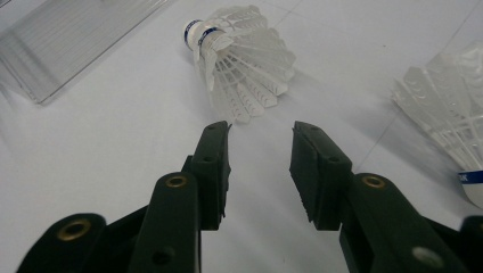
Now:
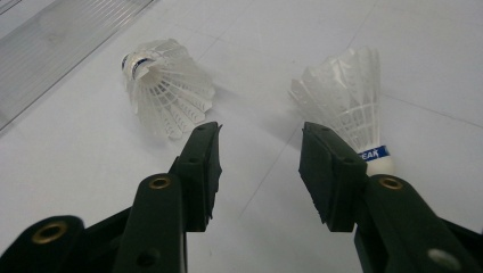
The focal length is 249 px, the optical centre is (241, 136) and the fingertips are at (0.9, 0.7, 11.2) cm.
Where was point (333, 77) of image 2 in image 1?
[476, 70]
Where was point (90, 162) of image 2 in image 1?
[145, 138]
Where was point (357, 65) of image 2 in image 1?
out of view
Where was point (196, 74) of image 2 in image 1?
[274, 51]
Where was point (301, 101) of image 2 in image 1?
[415, 95]
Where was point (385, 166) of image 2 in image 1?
out of view
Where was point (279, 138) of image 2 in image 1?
[367, 135]
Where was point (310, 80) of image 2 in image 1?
[439, 70]
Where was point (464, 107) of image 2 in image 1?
out of view
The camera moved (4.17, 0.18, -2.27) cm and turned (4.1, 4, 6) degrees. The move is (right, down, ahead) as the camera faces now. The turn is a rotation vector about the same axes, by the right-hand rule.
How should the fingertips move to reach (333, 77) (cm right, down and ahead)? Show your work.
Same point in image 1: (476, 70)
Lens distortion: small
Corrected for the turn = (476, 70) rotated by (-4.1, -4, -6) degrees = (435, 71)
Disparity in x = 435 - 333 = 102 px
Pixels from centre = 435 - 241 = 194 px
Depth = (focal length × move right - pixels from centre × move ahead) / disparity = (249 × 4.17 - 194 × (-2.27)) / 102 = (1038.33 - (-440.38)) / 102 = 1478.71 / 102 = 14.5 cm
Right of the camera = (x - centre x) × depth / focal length = (333 - 241) × 14.5 / 249 = 5.4 cm
Down from the camera = (y - centre y) × depth / focal length = (77 - 136) × 14.5 / 249 = -3.4 cm
Offset = (right, down, depth) - fingertips = (5.4, -3.4, 14.5) - (0.9, 0.7, 11.2) = (4.5, -4.1, 3.3) cm
If I closed now, would that point be between the fingertips? no
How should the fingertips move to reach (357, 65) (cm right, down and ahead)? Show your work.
Same point in image 1: out of view, so can't triangulate
Depth by eye ≈ 14.1 cm
Right of the camera = (x - centre x) × depth / focal length = (357 - 241) × 14.1 / 249 = 6.6 cm
Down from the camera = (y - centre y) × depth / focal length = (65 - 136) × 14.1 / 249 = -4.0 cm
Offset = (right, down, depth) - fingertips = (6.6, -4.0, 14.1) - (0.9, 0.7, 11.2) = (5.7, -4.7, 2.9) cm
If I closed now, would that point be between the fingertips? no
